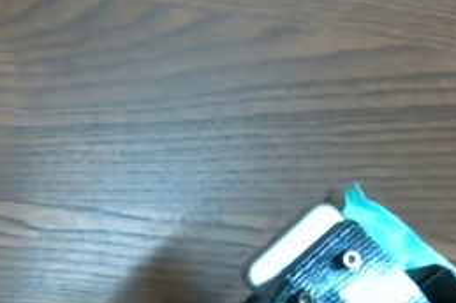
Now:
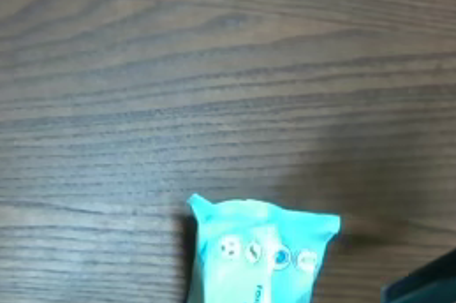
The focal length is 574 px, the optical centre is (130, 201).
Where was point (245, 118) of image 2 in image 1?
[296, 131]
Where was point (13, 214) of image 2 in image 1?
[64, 217]
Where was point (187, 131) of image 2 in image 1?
[237, 141]
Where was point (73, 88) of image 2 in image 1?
[126, 95]
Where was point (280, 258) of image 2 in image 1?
moved
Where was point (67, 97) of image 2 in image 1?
[121, 104]
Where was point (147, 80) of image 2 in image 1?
[199, 89]
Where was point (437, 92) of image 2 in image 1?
out of view
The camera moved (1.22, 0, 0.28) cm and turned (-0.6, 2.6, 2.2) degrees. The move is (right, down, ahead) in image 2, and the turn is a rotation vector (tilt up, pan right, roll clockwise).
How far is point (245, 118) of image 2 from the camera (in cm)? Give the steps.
Same point in image 1: (296, 131)
Lens distortion: small
Without the rotation = (296, 131) rotated by (0.6, -2.6, -2.2) degrees = (265, 120)
Parallax in x = 265 − 245 = 20 px
Pixels from centre = 265 − 130 = 135 px
Depth = (focal length × move right − pixels from centre × move ahead) ÷ parallax = (574 × 1.22 − 135 × 0.28) ÷ 20 = (700.28 − 37.8) ÷ 20 = 662.48 ÷ 20 = 33.1 cm
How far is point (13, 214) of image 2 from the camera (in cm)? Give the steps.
Same point in image 1: (64, 217)
Lens distortion: small
Without the rotation = (64, 217) rotated by (0.6, -2.6, -2.2) degrees = (38, 214)
Parallax in x = 38 − 13 = 25 px
Pixels from centre = 38 − 130 = -92 px
Depth = (focal length × move right − pixels from centre × move ahead) ÷ parallax = (574 × 1.22 − (-92) × 0.28) ÷ 25 = (700.28 − (-25.76)) ÷ 25 = 726.04 ÷ 25 = 29.0 cm
